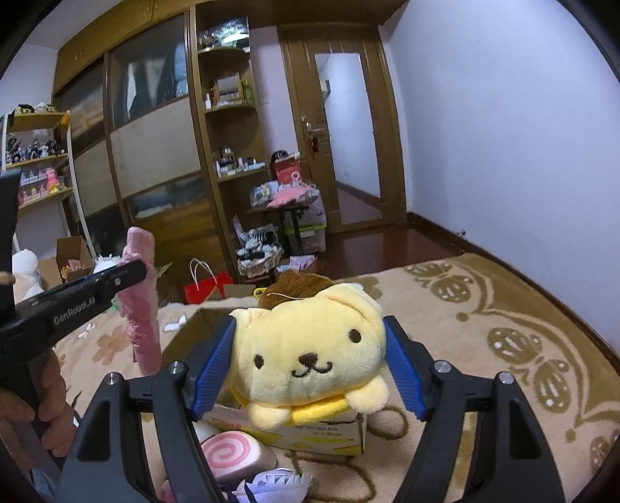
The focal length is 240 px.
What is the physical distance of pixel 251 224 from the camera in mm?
1641

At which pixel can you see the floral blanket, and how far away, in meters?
[503,329], 0.291 meters

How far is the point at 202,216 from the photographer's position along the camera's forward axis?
4.694 ft

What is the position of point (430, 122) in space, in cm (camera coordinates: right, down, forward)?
(91.8, -102.1, 144.4)

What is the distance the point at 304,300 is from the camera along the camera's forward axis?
0.113 metres

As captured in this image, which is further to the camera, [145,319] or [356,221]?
[356,221]

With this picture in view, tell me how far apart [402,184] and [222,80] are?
1.750 metres

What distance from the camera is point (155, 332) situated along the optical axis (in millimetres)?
177

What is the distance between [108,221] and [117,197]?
281mm

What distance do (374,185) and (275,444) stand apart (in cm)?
215.8

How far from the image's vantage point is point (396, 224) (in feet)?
7.280

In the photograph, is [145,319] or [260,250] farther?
[260,250]

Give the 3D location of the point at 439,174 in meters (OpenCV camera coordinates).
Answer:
(0.991, -0.630, 1.557)

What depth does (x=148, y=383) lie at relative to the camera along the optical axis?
0.210 ft

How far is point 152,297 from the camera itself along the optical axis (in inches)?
7.00

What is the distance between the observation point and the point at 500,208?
1024 millimetres

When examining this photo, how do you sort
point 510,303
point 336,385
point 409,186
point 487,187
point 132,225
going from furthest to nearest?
point 409,186
point 132,225
point 487,187
point 510,303
point 336,385

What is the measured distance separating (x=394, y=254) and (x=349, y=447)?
1614 mm
